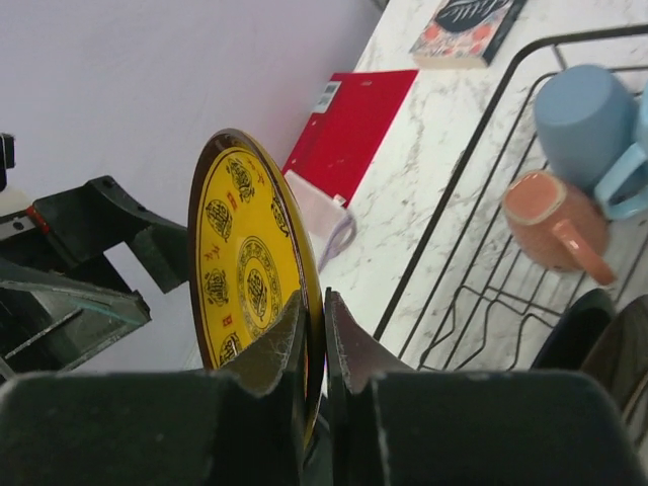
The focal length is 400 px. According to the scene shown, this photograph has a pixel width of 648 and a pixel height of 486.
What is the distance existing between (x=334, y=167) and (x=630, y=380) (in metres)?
0.547

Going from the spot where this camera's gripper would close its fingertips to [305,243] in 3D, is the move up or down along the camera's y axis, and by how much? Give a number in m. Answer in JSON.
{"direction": "up", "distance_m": 0.021}

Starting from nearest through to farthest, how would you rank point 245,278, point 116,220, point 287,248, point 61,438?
1. point 61,438
2. point 287,248
3. point 245,278
4. point 116,220

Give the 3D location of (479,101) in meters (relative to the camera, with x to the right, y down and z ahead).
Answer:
(0.207, -0.187, 0.517)

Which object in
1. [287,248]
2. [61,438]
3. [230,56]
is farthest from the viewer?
[230,56]

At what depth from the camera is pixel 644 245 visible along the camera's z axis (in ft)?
1.079

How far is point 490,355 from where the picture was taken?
38.7 cm

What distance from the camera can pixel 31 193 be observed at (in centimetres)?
60.3

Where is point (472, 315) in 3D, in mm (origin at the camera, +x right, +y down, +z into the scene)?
(158, 75, 415)

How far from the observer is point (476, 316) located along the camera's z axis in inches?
16.25

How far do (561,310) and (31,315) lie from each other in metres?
0.400

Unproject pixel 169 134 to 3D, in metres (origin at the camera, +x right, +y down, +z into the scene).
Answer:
(-0.267, -0.192, 0.688)

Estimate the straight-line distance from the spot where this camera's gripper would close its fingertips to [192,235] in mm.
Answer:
119

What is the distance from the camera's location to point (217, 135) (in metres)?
0.178

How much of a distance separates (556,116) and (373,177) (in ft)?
1.110

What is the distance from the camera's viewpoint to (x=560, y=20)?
47.2 centimetres

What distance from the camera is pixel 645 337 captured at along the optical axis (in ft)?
0.702

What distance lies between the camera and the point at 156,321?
2.537 feet

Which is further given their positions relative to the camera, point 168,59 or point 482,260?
point 168,59

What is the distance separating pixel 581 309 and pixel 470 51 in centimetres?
42.0

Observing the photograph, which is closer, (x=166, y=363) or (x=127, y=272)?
(x=127, y=272)

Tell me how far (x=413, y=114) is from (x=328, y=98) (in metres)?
0.246

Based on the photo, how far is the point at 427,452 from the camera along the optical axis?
3.0 centimetres

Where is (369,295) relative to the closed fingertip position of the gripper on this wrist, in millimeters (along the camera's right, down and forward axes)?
(65, 48, 382)

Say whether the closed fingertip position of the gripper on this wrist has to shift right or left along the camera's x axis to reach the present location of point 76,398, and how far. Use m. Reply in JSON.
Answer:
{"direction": "left", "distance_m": 0.019}

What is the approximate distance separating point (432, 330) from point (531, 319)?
105 mm

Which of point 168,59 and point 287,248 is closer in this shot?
point 287,248
